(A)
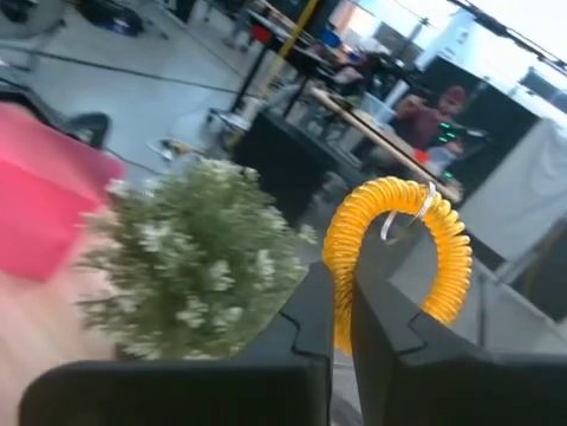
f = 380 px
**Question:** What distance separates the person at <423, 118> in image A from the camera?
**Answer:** 9.9 ft

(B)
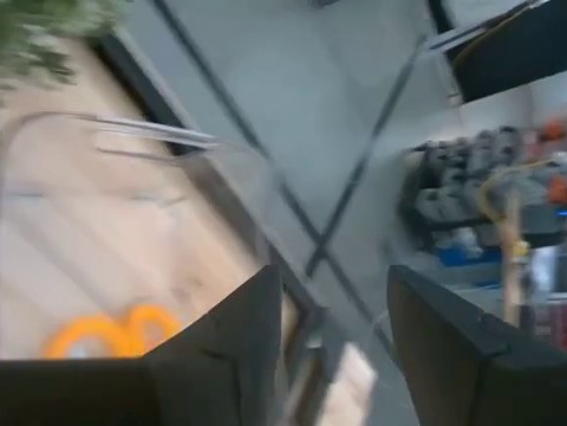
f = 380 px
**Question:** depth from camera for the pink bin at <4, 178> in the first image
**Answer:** 1.6 ft

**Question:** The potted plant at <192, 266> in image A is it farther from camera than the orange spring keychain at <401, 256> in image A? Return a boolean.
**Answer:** False

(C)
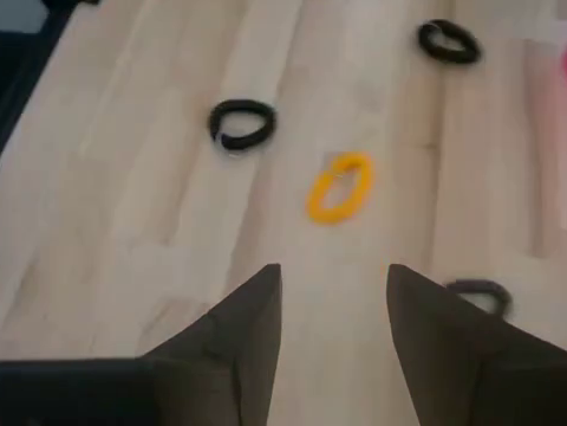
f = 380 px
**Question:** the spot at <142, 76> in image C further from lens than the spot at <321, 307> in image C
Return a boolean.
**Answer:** True

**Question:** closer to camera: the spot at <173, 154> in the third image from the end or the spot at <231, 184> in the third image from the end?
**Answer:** The spot at <231, 184> in the third image from the end

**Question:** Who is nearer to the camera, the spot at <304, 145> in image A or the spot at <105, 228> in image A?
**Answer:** The spot at <105, 228> in image A

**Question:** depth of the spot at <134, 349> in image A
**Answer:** 0.9 ft

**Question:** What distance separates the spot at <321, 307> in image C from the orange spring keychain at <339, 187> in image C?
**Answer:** 0.3 ft

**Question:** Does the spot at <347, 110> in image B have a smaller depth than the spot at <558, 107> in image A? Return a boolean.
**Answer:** True

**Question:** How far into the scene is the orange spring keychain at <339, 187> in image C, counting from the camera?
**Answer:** 0.9 ft

